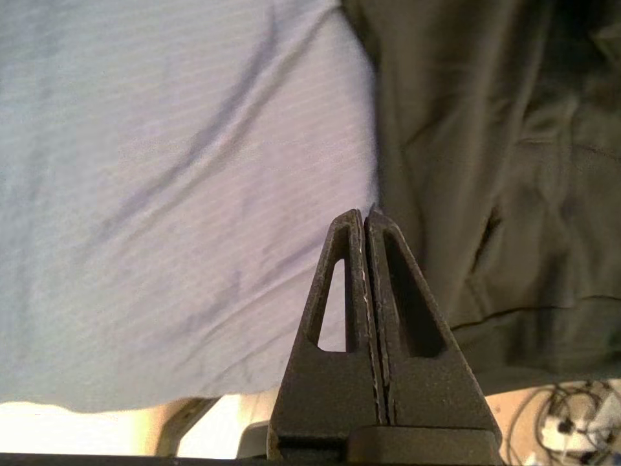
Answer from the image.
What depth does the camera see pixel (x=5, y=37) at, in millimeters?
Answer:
259mm
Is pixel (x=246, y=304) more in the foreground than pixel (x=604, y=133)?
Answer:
yes
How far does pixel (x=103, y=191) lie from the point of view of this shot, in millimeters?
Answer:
270mm
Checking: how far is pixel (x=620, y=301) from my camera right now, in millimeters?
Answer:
432mm
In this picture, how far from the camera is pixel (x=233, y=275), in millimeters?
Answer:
292mm
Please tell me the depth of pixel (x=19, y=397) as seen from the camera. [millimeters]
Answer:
291mm
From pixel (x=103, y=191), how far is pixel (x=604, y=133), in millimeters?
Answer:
463mm
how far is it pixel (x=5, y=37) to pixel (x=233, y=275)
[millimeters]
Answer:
199mm
